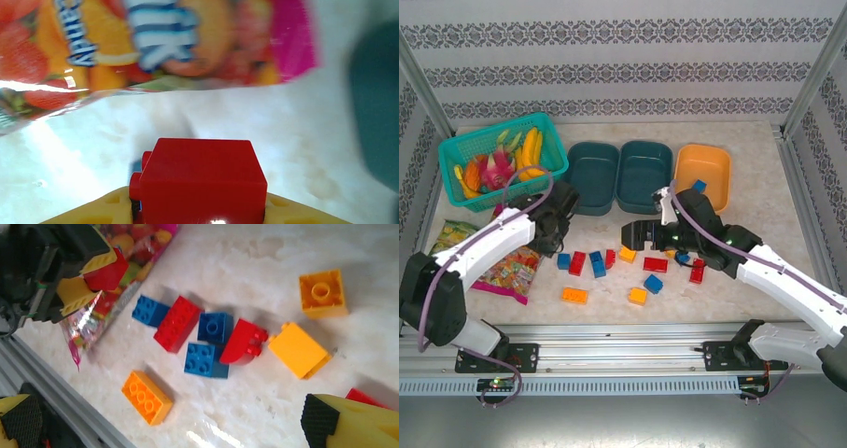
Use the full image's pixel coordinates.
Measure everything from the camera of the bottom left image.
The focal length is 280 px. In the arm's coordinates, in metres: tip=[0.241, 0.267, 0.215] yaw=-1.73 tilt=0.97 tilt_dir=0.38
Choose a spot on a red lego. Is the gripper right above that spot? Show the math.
Red lego: at (106, 273)
Spot straight below the gripper: (309, 401)
Gap right in the picture ≈ -0.160 m
Gap up in the picture ≈ 0.132 m
Picture right, in the arm's axes = (cos(yaw), sin(yaw)) = (cos(-1.73), sin(-1.73)) = (-0.159, -0.987)
Picture up, in the arm's axes = (-sin(yaw), cos(yaw)) = (0.987, -0.159)
Move = gap right × picture right + gap up × picture up = -0.160 × (-0.159, -0.987) + 0.132 × (0.987, -0.159) = (0.156, 0.137) m
Target = tip + move = (0.241, 0.267) + (0.156, 0.137) = (0.397, 0.404) m
Distance to move = √(0.156² + 0.137²) = 0.208 m
Lined up (within 0.02 m)? 0.208 ≥ 0.02, so no
